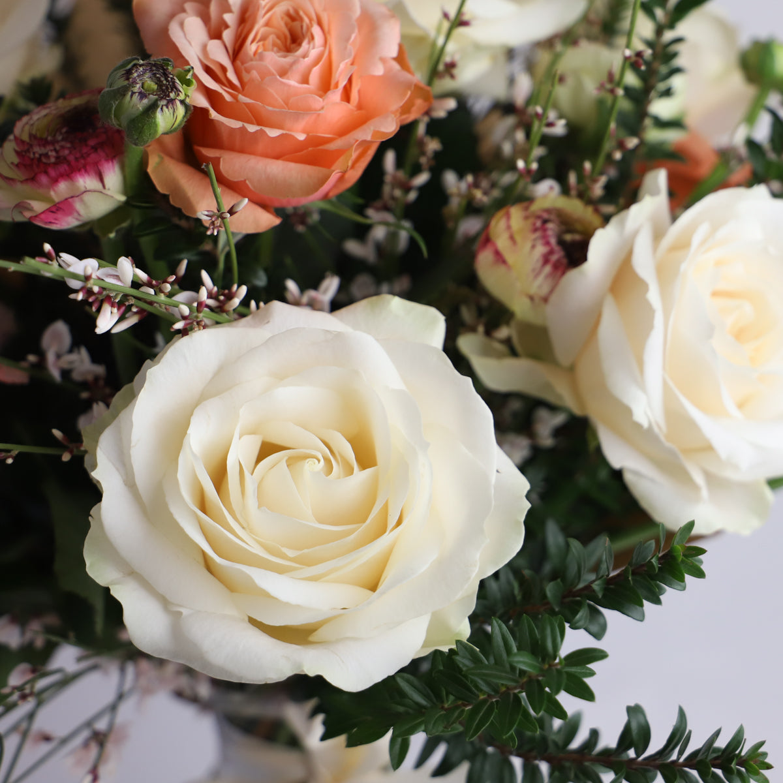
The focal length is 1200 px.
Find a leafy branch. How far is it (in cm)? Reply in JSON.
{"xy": [594, 584], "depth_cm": 27.7}
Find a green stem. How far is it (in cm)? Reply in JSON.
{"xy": [226, 226], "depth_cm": 26.6}
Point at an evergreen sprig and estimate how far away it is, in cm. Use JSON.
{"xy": [468, 690], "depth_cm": 26.7}
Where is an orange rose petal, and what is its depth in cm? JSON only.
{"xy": [271, 177], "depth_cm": 27.4}
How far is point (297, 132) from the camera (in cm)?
27.6
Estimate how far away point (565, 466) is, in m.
0.38
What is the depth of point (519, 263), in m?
0.31
